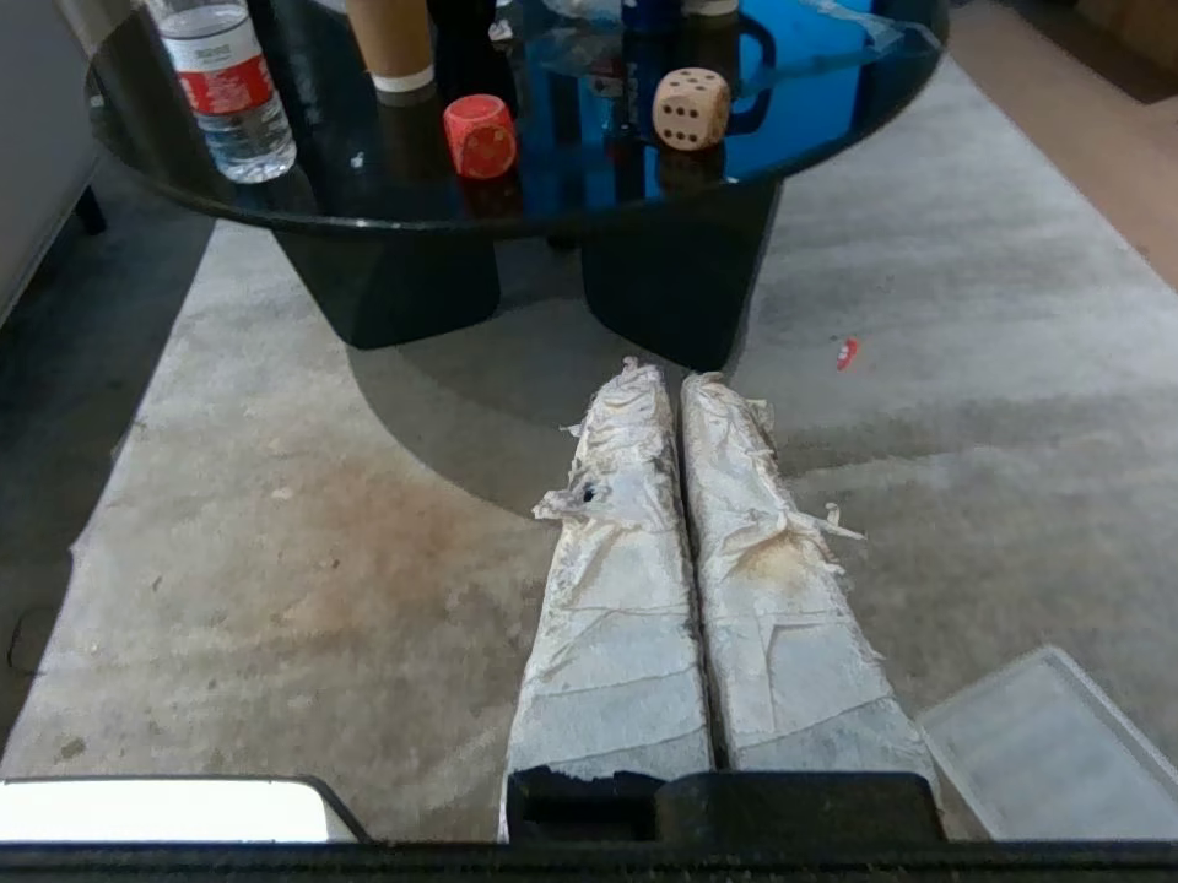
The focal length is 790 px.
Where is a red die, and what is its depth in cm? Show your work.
Position in the image: (479, 124)
Edges: (472, 96), (490, 178)
Size in the image = sqrt((490 - 472)^2 + (178 - 96)^2) = 84 px
Real size: about 6.4 cm
Distance = focal length * real size / size in the image = 790 * 6.4 / 84 = 60.2 cm
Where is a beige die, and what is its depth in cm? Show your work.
Position in the image: (691, 112)
Edges: (692, 68), (692, 150)
Size in the image = 150 - 68 = 82 px
Real size: about 6.4 cm
Distance = focal length * real size / size in the image = 790 * 6.4 / 82 = 61.7 cm
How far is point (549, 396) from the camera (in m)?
1.08
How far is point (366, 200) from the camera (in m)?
0.63
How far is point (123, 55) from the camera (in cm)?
87.3
